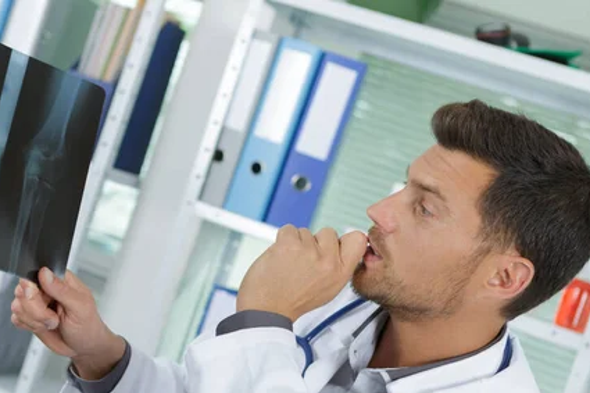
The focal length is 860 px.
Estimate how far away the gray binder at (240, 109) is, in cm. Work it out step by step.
Edge pixels: (267, 33), (209, 204)
Actual size ≈ 37.7 cm
Size in the image = √((267 − 209)² + (204 − 33)²) = 181 px
Depth = focal length × actual size / size in the image = 860 × 37.7 / 181 = 179.1 cm
